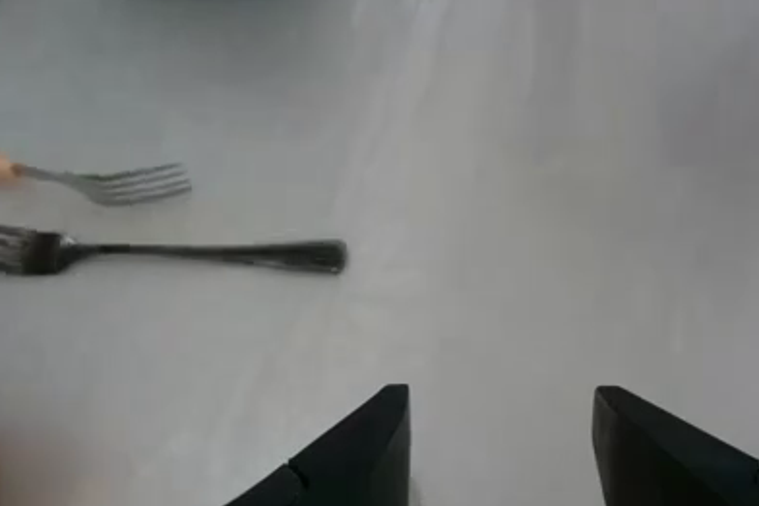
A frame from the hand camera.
lateral correction for the orange-handled fork near <14, 169> ... left
TCP lateral offset to the dark fork near <128, 253> (meters; use signs: + is right) ... -0.184
the orange-handled fork near <14, 169> depth value (meters) ... 0.349
fingertips to the dark fork near <128, 253> along approach axis (meters) ... 0.233
the orange-handled fork near <14, 169> offset above or below gripper aim (wrist camera) (meters; use signs: + is down) ... -0.008
